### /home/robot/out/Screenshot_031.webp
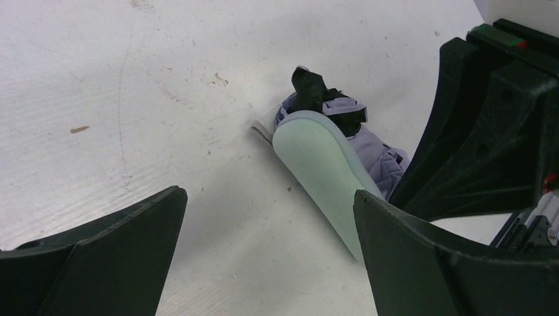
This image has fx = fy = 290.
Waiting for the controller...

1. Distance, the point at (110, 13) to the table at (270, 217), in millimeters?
231
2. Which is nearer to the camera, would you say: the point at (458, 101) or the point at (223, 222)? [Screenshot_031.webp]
point at (458, 101)
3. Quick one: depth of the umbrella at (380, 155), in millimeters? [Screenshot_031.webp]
254
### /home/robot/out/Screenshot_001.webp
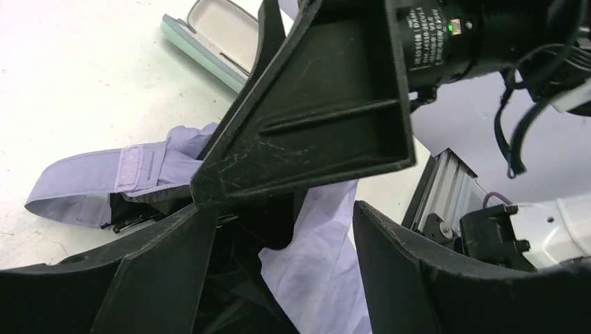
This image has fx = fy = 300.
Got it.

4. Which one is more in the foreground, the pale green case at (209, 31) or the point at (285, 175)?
point at (285, 175)
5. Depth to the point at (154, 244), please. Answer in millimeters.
86
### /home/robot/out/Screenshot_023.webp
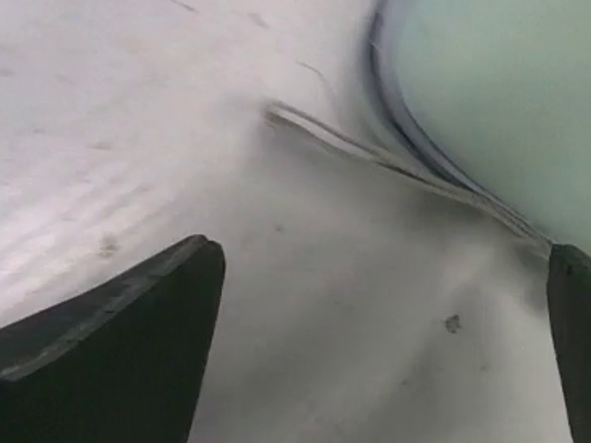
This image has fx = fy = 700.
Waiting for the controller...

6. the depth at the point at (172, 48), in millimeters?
171
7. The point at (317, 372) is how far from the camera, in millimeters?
169
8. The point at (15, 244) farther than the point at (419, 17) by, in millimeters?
30
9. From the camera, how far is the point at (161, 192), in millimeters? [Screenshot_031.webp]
131
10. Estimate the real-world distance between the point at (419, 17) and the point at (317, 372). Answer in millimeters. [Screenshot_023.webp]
87
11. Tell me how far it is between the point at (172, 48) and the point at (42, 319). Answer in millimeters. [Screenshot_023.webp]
88
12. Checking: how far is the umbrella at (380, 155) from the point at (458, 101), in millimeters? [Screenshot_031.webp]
95
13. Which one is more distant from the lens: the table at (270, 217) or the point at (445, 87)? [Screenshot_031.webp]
table at (270, 217)
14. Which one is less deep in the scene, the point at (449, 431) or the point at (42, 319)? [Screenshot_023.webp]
point at (42, 319)
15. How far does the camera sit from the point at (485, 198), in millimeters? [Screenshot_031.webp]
180
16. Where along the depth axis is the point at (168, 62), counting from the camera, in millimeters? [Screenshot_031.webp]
260
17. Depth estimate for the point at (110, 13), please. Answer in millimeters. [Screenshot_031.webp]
246
